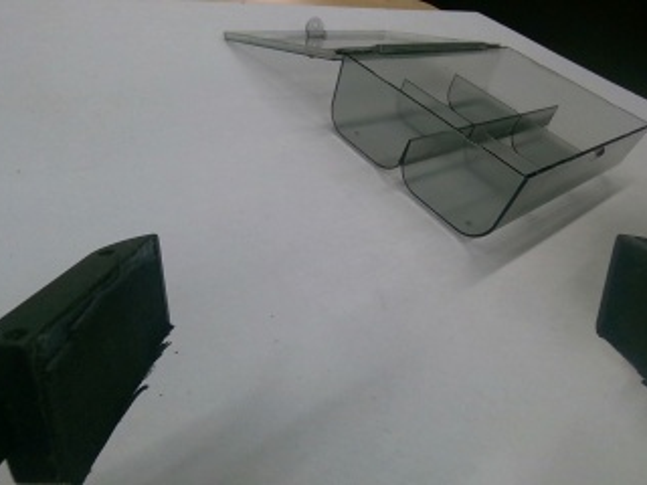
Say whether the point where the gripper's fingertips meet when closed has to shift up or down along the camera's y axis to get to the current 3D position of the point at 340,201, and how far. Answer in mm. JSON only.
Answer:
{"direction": "up", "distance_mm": 23}

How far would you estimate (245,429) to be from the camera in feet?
0.41

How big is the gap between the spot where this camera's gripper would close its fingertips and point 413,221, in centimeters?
11.4

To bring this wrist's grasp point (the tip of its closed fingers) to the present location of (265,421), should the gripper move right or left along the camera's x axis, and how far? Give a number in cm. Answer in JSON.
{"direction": "left", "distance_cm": 3.0}

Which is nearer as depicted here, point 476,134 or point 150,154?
point 150,154

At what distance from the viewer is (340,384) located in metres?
0.14

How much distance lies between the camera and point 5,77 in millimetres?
225

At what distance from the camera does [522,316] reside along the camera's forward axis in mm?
189

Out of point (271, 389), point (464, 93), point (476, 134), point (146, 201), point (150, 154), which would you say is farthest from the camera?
point (464, 93)

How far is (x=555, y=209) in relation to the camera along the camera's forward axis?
26.5 cm

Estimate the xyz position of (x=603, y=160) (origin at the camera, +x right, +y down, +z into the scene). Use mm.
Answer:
(174, -51, 265)

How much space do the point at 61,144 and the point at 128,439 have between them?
0.14 meters

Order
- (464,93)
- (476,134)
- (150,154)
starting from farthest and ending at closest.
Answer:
(464,93)
(476,134)
(150,154)

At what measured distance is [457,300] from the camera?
0.19m

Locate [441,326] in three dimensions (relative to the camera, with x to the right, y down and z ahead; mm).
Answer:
(47, 33, 174)

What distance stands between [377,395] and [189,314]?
0.07 metres

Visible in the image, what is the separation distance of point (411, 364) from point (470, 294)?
0.05 metres

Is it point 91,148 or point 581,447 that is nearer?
point 581,447

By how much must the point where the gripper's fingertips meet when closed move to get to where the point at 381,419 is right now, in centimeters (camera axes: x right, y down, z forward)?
(0.5, 5.4, 2.7)

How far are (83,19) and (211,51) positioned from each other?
0.08 metres

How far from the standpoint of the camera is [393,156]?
0.24 meters

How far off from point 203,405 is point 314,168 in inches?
5.48

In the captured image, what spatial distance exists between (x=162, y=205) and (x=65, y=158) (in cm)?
4.9

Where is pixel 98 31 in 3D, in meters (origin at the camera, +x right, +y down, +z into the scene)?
(-0.146, -0.138, 0.288)

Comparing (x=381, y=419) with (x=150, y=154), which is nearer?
(x=381, y=419)

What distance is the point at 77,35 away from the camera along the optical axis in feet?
0.91

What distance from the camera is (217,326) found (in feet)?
0.49
